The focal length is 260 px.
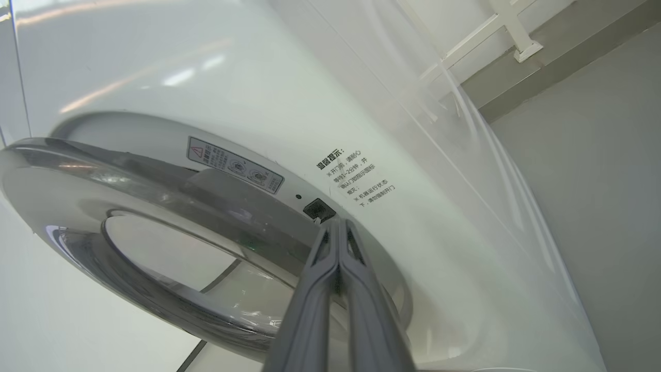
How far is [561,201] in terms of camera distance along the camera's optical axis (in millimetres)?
490

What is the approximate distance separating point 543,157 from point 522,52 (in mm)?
373

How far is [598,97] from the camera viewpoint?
1.816ft

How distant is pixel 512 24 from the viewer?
27.21 inches

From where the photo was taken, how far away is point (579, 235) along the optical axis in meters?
0.430

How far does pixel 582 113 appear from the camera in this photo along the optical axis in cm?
56.3

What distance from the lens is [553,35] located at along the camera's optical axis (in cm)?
69.7

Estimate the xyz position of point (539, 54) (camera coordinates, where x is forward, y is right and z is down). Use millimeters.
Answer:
(699, 615, -371)

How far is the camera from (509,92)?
717mm

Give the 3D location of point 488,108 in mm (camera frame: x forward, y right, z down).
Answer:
(754, 492, -226)

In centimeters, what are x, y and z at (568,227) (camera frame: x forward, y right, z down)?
(45.2, 45.4, 8.3)

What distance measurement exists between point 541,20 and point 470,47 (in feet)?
0.857

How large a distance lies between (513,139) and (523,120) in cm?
6.9

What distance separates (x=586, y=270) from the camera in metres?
0.390

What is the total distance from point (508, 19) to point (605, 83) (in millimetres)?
301

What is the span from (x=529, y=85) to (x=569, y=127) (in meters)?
0.195

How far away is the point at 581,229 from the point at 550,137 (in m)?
0.262

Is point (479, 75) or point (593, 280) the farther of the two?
point (479, 75)

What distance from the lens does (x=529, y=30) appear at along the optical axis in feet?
2.521
